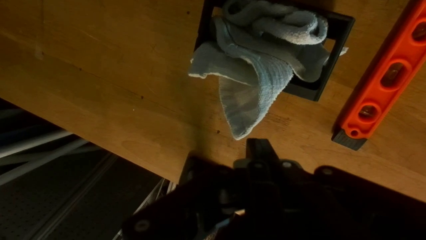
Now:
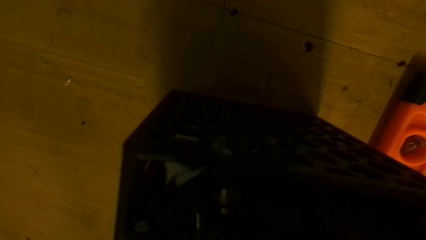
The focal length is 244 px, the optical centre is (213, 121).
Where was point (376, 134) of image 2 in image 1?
[400, 23]
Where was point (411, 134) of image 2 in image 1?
[425, 19]
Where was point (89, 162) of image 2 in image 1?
[189, 41]
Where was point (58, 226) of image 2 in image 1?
[162, 89]
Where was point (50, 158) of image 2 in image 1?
[164, 38]
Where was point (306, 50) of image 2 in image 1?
out of view
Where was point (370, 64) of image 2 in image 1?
out of view
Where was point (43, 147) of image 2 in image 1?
[160, 29]
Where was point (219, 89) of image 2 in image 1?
out of view
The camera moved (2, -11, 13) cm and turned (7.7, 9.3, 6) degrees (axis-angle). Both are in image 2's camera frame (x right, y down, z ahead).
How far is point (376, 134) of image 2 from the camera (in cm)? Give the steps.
Match in image 1: (400, 23)
Lens distortion: small
With the camera's turn undone = (400, 23) rotated by (-7.7, -9.3, -6) degrees = (330, 52)
Parallax in y = 52 - 134 = -82 px
Pixels from centre = 52 - 121 = -69 px
Depth = (focal length * move down - pixels from centre * move ahead) / parallax = (244 * (-11) - (-69) * 13) / (-82) = (-2684 - (-897)) / (-82) = -1787 / (-82) = 21.8 cm
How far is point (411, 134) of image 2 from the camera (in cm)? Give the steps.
Match in image 1: (425, 19)
Lens distortion: small
With the camera's turn undone = (425, 19) rotated by (-7.7, -9.3, -6) degrees = (348, 48)
Parallax in y = 48 - 134 = -86 px
Pixels from centre = 48 - 121 = -73 px
Depth = (focal length * move down - pixels from centre * move ahead) / parallax = (244 * (-11) - (-73) * 13) / (-86) = (-2684 - (-949)) / (-86) = -1735 / (-86) = 20.2 cm
